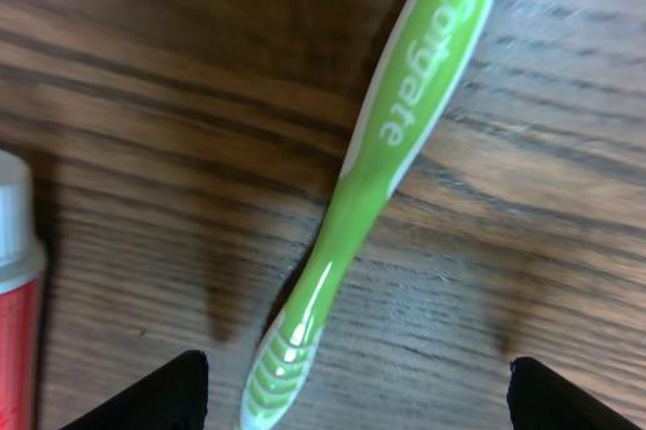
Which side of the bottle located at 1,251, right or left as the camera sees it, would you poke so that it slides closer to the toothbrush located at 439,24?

left

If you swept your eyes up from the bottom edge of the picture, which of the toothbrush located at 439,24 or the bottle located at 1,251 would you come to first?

the bottle

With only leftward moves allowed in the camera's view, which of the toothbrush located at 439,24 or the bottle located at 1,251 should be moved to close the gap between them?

the toothbrush

